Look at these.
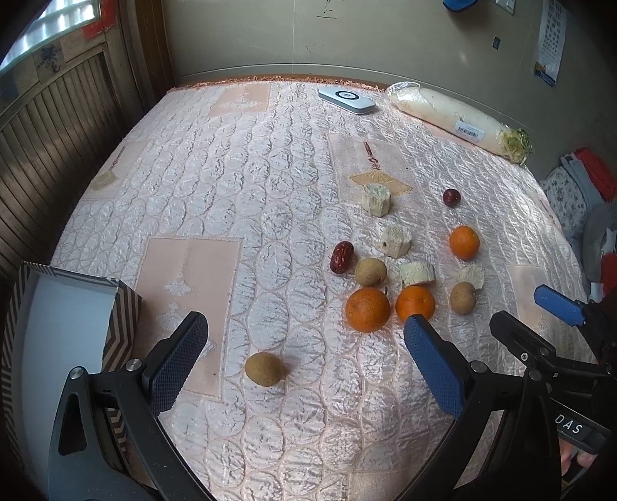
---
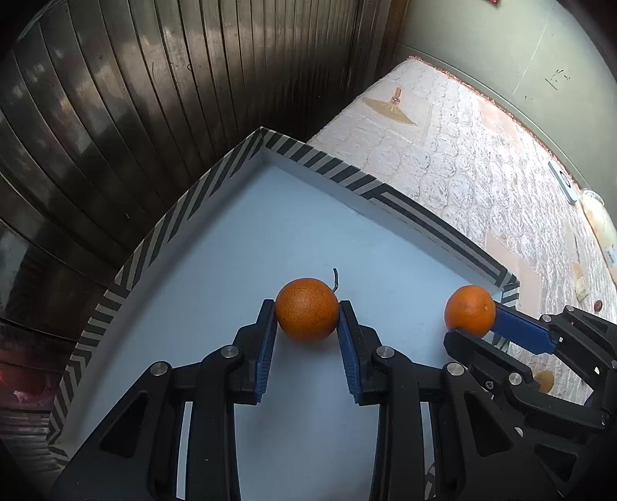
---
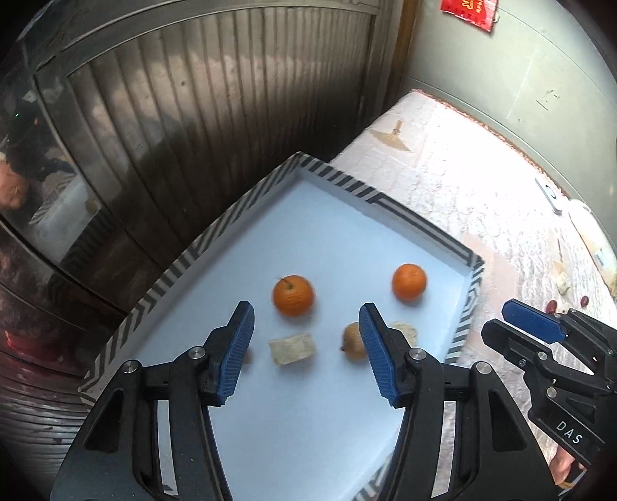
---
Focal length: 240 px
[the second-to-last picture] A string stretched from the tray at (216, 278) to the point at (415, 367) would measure 12.5 cm.
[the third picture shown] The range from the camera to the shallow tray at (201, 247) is 18.7 cm.
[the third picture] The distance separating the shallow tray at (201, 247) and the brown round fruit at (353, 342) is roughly 14.3 cm.
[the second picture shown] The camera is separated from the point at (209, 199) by 15.1 cm.
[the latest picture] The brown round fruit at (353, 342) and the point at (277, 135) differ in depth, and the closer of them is the brown round fruit at (353, 342).
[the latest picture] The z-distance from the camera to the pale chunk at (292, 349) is 15.1 cm.
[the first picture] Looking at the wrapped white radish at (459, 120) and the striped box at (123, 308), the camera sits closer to the striped box.
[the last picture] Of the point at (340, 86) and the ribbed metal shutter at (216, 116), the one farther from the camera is the point at (340, 86).
